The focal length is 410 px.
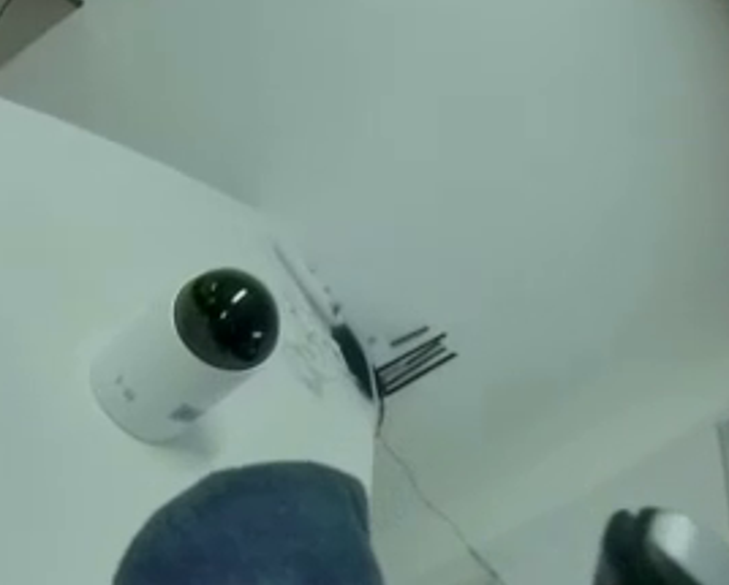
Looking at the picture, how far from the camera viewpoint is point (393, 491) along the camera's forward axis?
3.471 feet

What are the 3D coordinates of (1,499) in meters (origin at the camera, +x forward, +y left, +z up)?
(0.115, 0.149, -0.073)

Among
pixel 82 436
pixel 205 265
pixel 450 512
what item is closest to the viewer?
pixel 82 436

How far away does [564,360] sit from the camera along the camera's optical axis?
1115mm

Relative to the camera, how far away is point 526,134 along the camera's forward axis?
1111 millimetres

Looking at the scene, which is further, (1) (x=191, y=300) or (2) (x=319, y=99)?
(2) (x=319, y=99)

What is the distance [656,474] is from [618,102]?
40.58 inches

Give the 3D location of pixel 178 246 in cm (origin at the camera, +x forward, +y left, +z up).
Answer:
(47.3, 21.7, 6.3)

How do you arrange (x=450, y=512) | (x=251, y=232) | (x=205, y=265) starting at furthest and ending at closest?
1. (x=450, y=512)
2. (x=251, y=232)
3. (x=205, y=265)

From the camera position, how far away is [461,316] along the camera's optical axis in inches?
44.63

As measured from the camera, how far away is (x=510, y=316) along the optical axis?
1124mm

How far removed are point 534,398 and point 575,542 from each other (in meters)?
0.439

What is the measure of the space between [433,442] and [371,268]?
0.529 meters

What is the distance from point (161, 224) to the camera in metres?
0.474

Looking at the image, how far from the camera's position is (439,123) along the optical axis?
1.120 metres

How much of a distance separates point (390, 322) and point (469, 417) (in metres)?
0.355

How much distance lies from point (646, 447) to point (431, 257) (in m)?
0.785

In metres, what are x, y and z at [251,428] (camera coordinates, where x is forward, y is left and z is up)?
(0.350, 0.103, -0.121)

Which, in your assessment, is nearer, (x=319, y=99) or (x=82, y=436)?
(x=82, y=436)

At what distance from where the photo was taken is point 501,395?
112.3cm

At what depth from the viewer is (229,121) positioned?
1134mm

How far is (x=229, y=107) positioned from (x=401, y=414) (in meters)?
0.985

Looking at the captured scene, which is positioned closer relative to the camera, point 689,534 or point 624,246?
point 689,534
